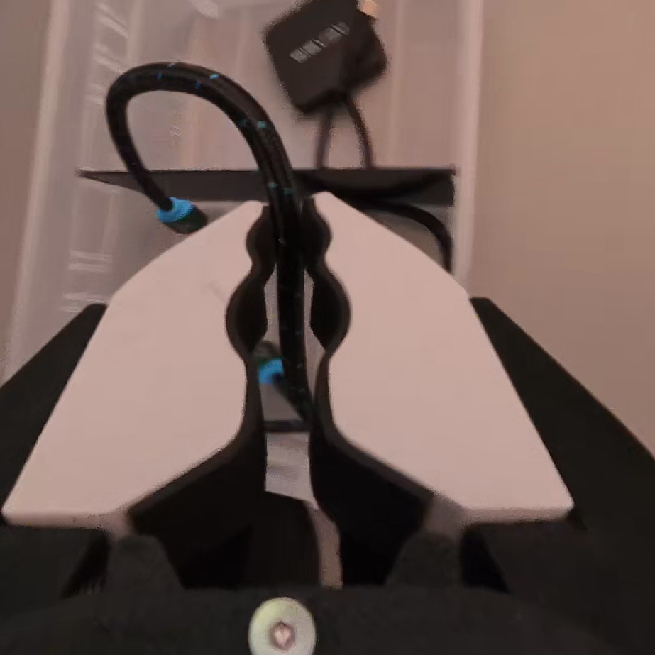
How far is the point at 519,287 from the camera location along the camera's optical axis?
29.6 cm

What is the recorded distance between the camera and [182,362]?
84 mm

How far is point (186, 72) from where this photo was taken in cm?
12.2

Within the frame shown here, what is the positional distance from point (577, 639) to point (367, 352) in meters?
0.04

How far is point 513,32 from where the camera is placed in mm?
292

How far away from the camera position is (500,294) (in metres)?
0.30

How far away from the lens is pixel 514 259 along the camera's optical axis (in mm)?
297

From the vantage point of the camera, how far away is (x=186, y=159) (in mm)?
359

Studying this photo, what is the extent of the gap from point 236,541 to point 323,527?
4.8 centimetres

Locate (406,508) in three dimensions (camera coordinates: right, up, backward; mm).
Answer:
(9, -20, -71)

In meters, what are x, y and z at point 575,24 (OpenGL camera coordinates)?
(0.127, 0.158, -0.282)

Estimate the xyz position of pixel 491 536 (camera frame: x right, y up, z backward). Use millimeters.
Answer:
(17, -22, -68)

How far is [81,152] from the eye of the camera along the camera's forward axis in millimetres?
289

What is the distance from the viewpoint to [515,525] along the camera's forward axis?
0.226ft
